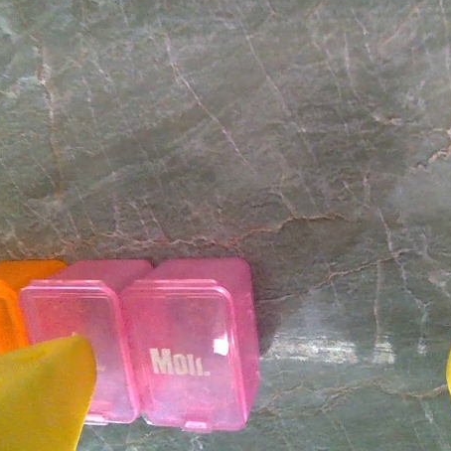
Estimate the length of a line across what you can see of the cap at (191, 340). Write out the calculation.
Real size ≈ 4.3 cm
Edge pixels: (183, 259), (201, 431)
Size in pixels = √((201 − 183)² + (431 − 259)²) = 173 px
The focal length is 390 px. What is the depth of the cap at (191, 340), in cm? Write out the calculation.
Depth = focal length × real size / size in pixels = 390 × 4.3 / 173 = 9.7 cm
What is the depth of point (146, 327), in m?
0.09
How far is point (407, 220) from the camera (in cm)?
9.7
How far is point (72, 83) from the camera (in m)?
0.11
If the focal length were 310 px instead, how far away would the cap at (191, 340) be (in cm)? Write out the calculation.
Depth = focal length × real size / size in pixels = 310 × 4.3 / 173 = 7.7 cm
